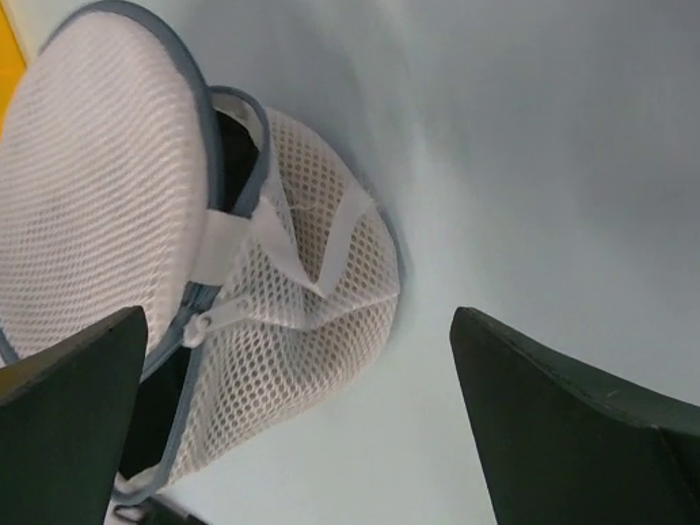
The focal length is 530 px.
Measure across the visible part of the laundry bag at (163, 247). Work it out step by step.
True size ~ 20.6 cm
Opposite edges: (26, 74), (295, 413)
Size in the image = sqrt((295 - 26)**2 + (413 - 74)**2) = 433 px
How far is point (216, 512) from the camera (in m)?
0.534
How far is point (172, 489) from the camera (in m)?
0.613
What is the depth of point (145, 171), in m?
0.196
